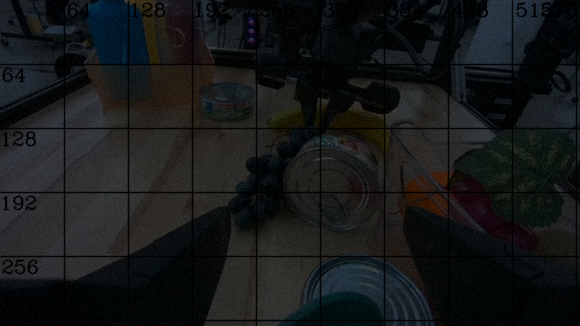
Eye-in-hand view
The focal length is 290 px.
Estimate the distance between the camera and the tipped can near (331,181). 24.8 cm
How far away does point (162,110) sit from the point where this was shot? 46.7 cm
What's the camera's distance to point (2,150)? 34.5 cm
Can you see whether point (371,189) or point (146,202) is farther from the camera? Point (146,202)
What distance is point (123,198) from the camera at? 29.2 cm
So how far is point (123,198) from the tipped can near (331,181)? 20.8 cm
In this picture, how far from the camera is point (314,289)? 19.8 cm
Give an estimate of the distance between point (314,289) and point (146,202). 19.1 cm
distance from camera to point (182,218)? 27.6 cm
